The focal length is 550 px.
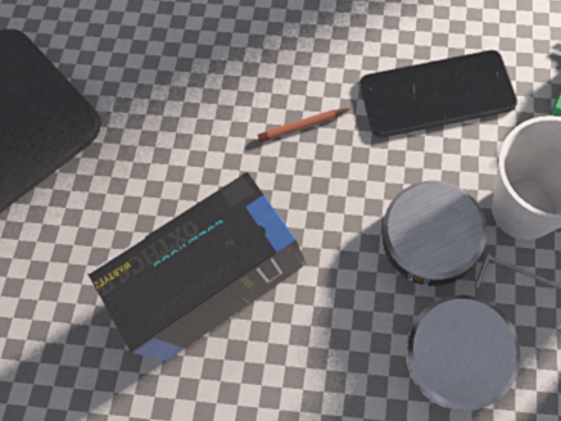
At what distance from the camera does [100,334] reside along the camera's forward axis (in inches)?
19.25

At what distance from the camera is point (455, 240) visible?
1.411 feet

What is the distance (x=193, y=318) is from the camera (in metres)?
0.424

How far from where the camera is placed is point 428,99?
0.506 metres

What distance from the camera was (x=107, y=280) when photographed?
1.395ft

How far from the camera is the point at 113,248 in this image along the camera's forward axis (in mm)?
514

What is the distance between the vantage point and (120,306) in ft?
1.368

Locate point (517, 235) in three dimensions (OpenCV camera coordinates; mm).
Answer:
(201, 21, 446)

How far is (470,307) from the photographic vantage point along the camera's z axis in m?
0.411

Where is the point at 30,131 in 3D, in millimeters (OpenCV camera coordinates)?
(-229, -74, 557)

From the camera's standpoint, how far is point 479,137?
1.620 ft
